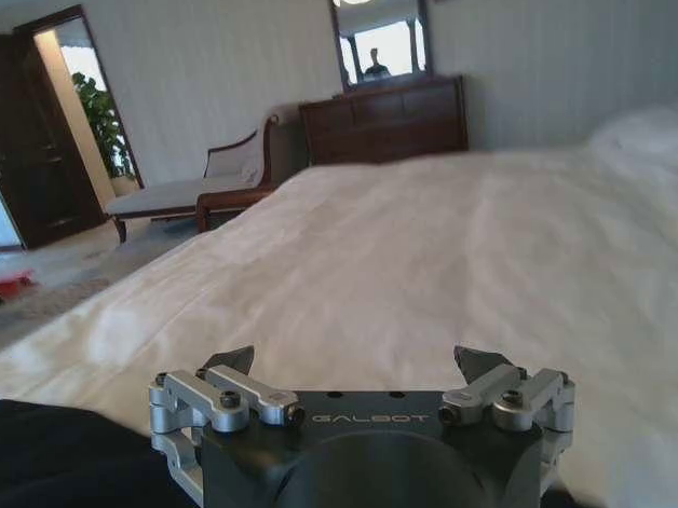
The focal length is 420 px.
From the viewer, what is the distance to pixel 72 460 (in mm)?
348

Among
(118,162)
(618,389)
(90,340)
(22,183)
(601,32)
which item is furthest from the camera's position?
(118,162)

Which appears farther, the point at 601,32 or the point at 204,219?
the point at 601,32

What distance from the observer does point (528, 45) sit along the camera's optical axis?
115.96 inches

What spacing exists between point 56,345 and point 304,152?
309.3 cm

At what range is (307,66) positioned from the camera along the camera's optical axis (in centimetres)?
345.0

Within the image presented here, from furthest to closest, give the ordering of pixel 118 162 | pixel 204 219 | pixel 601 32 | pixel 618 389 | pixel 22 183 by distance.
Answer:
pixel 118 162 > pixel 22 183 > pixel 601 32 > pixel 204 219 > pixel 618 389

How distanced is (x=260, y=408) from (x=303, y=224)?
0.799 metres

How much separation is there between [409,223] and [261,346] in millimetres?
425

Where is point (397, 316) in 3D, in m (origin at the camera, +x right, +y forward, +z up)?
(0.073, 0.527, -0.078)

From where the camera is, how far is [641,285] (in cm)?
49.0

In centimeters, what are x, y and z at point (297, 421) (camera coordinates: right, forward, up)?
(-1.2, 12.4, -5.0)

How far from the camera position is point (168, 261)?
0.916 m

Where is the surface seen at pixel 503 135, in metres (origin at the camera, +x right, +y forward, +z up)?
(1.246, 3.205, 0.899)

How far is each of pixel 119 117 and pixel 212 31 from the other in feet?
4.470

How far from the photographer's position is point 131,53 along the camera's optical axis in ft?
12.701

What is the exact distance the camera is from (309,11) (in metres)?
3.282

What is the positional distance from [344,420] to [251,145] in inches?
147.95

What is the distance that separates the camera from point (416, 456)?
104 millimetres

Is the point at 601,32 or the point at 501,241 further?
the point at 601,32

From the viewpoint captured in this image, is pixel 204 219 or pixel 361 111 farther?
pixel 361 111

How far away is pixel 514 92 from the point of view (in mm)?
3079

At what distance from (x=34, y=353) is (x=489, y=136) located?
325.3cm
